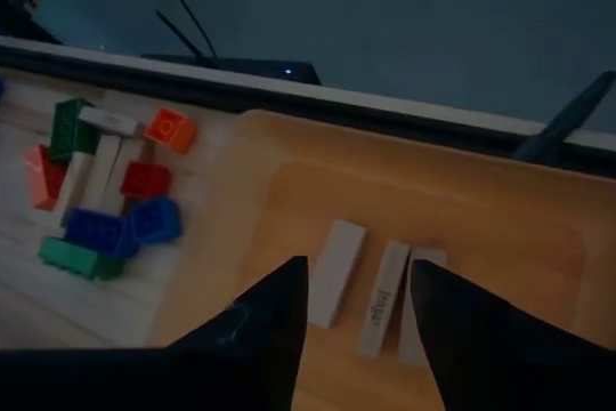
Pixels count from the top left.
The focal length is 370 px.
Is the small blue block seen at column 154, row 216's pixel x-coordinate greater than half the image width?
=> no
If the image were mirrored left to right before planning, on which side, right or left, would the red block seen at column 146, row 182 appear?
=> right
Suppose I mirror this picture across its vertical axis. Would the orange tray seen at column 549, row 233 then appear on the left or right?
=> left
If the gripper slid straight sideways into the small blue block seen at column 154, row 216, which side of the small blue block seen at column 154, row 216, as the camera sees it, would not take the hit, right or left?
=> left
